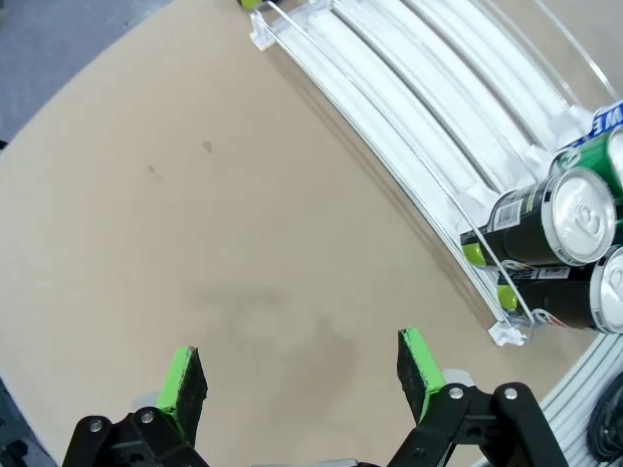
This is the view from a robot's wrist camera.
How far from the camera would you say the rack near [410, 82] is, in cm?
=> 31.9 centimeters
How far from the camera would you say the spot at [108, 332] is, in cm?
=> 30.1 centimeters
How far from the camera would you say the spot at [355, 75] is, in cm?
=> 31.9 centimeters
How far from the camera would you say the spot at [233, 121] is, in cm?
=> 31.9 centimeters
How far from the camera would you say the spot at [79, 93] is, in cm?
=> 32.3 centimeters
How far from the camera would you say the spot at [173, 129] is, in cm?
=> 31.8 centimeters
